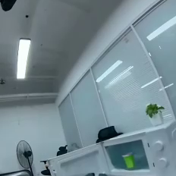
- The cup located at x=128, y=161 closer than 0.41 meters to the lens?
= No.
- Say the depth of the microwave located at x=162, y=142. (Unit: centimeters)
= 37.7
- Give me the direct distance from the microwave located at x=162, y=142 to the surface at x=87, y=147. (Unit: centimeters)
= 42.5
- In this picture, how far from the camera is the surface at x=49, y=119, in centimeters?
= 361.7
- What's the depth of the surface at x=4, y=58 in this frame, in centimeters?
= 302.1
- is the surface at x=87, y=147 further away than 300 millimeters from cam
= Yes.
